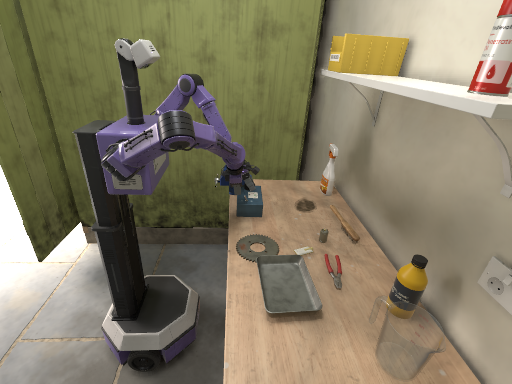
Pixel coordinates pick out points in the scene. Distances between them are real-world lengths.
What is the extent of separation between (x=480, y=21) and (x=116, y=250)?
1.505 m

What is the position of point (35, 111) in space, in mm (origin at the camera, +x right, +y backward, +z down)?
(-1431, -1753, -522)

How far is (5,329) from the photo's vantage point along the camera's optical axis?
5.282ft

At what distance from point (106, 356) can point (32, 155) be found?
1.325 meters

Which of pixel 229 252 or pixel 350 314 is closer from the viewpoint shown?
pixel 350 314

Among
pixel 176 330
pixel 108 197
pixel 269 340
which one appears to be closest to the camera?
pixel 269 340

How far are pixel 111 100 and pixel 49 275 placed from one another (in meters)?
1.365

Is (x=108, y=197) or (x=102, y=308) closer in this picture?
(x=108, y=197)

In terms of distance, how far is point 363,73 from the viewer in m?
1.000

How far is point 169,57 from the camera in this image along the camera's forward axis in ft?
5.696

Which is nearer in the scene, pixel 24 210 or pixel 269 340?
pixel 269 340

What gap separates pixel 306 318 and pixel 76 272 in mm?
1976

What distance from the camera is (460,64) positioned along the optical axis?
0.746 metres

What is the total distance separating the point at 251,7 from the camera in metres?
1.644

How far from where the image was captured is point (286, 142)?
205.1 centimetres

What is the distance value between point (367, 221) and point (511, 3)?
900 millimetres

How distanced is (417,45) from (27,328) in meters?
2.444

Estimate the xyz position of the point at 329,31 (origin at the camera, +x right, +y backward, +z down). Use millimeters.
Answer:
(486, -1787, -1062)

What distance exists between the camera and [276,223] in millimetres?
1215

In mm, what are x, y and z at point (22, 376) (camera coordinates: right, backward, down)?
(-1204, -1392, 951)

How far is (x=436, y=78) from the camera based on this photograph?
83.3 centimetres

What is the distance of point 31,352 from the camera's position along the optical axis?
1.501 metres

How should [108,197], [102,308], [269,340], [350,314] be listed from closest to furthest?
[269,340] → [350,314] → [108,197] → [102,308]
